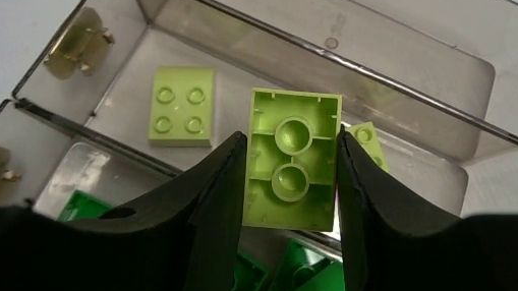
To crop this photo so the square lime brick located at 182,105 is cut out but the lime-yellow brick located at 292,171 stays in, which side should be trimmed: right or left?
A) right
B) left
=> B
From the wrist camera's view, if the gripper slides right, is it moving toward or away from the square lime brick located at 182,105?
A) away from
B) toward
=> A
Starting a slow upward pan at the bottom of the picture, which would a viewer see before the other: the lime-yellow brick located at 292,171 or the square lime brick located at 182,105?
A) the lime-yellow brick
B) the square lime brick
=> A
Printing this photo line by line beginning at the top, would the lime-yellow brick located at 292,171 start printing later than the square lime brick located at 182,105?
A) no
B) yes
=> B
